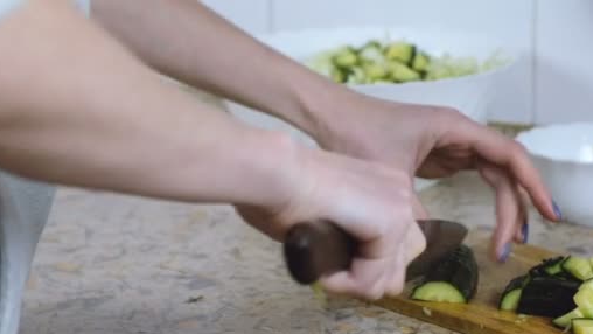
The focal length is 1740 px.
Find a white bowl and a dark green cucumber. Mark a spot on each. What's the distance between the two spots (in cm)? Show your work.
White bowl: at (405, 92), depth ≈ 154.0 cm
Dark green cucumber: at (450, 278), depth ≈ 137.7 cm
Offset across the image ≈ 15.9 cm
Depth offset = 154.0 - 137.7 = 16.3 cm
Straight-line distance = √(offset across the image² + depth offset²) = √(15.9² + 16.3²) = 22.8 cm
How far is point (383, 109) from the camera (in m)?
1.301
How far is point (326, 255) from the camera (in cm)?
103.9
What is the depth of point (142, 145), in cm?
96.6
